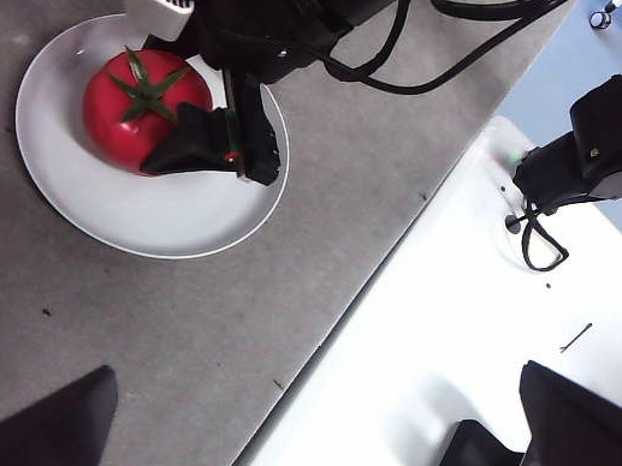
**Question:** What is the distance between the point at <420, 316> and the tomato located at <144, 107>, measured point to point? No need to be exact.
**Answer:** The distance from the point at <420, 316> to the tomato located at <144, 107> is 27 centimetres.

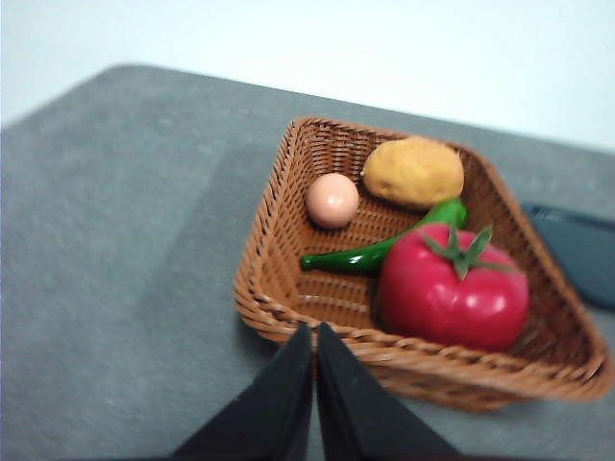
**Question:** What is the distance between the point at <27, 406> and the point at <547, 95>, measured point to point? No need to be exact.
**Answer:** The distance from the point at <27, 406> to the point at <547, 95> is 77 centimetres.

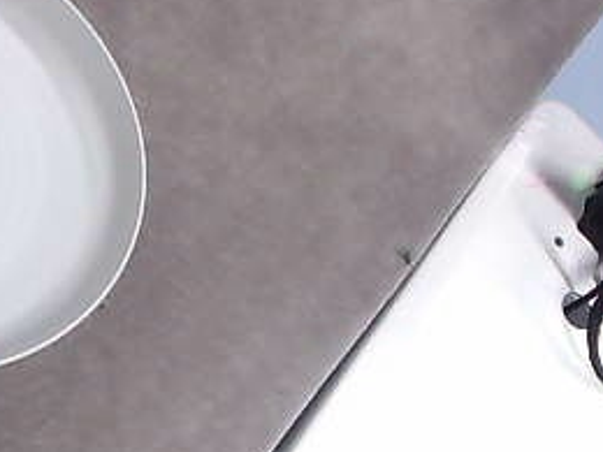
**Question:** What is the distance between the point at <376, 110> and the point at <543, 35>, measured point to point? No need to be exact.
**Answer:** The distance from the point at <376, 110> to the point at <543, 35> is 14 centimetres.

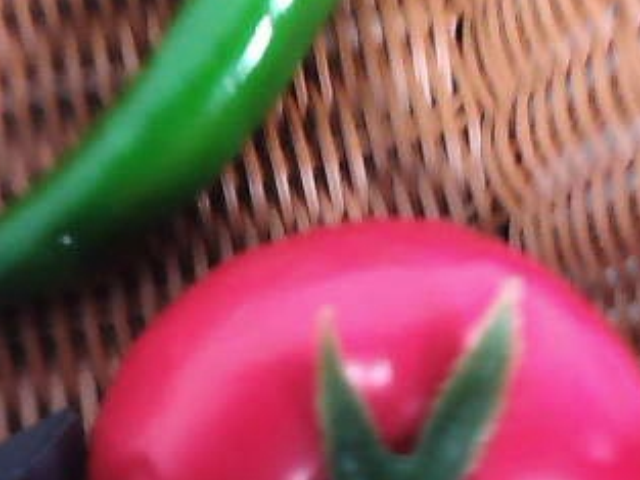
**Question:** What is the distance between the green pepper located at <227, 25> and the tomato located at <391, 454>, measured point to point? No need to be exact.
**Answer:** The distance from the green pepper located at <227, 25> to the tomato located at <391, 454> is 9 centimetres.

